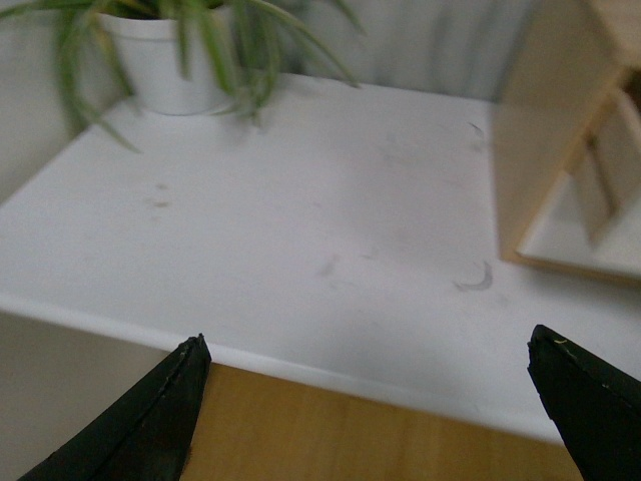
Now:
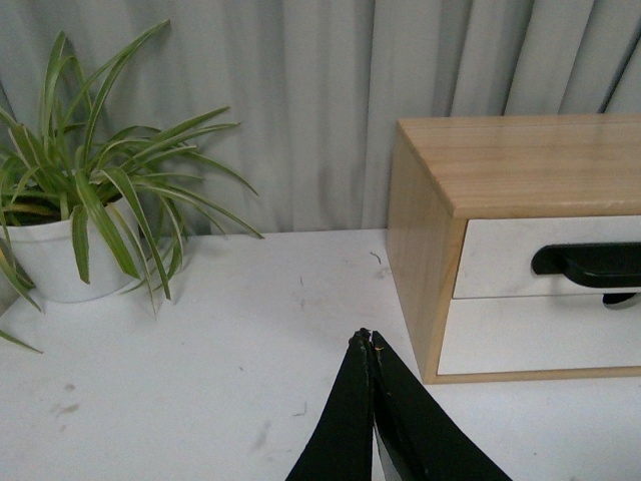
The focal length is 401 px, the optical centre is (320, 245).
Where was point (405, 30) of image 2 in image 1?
out of view
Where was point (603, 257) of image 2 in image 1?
out of view
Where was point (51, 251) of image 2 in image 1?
[153, 53]
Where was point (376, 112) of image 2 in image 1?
out of view
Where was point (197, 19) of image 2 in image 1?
out of view
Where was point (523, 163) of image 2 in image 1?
out of view
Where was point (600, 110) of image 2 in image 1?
out of view
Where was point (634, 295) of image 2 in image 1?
out of view
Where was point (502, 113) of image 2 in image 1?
out of view
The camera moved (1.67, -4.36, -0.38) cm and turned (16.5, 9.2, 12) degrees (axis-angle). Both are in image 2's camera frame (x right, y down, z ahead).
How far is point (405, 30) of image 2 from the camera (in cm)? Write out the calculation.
In image 1: out of view, so can't triangulate
Depth: about 49.3 cm
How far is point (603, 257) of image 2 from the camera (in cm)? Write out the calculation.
In image 1: out of view, so can't triangulate
Depth: about 31.1 cm
